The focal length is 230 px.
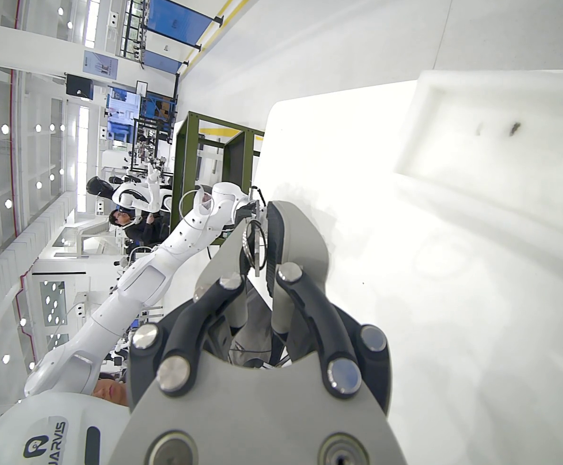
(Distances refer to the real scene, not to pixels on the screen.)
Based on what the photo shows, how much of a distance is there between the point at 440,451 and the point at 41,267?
6805mm

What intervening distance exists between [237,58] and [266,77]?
41.60 inches

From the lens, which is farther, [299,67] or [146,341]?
[299,67]

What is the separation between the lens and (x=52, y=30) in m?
3.63

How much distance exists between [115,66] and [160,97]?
1080 mm

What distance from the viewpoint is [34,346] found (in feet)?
14.95

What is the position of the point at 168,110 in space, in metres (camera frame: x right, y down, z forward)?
(-2.809, -2.993, 5.182)

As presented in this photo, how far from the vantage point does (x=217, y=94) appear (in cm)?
317.1

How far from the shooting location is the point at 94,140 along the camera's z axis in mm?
5168

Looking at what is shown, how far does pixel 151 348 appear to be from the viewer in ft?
0.22

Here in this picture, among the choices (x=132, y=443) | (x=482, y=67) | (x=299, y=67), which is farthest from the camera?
(x=299, y=67)

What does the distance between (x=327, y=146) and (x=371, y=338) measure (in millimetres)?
506

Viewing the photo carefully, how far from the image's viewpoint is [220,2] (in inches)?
104.56

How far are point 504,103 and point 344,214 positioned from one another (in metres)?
0.29

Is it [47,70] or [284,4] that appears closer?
[284,4]

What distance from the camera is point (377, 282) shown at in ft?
1.34

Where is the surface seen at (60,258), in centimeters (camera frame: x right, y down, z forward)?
(-502.6, 60.1, 469.0)

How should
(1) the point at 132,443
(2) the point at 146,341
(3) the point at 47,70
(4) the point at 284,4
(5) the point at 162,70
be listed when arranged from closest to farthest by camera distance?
1. (1) the point at 132,443
2. (2) the point at 146,341
3. (4) the point at 284,4
4. (3) the point at 47,70
5. (5) the point at 162,70

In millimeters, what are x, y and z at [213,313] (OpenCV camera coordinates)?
(-23, 27, 76)

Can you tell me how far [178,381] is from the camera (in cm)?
5.3

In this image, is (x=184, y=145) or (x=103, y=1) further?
(x=103, y=1)

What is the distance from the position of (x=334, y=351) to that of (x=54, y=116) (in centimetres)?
757.5

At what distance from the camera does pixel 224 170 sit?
1.41m
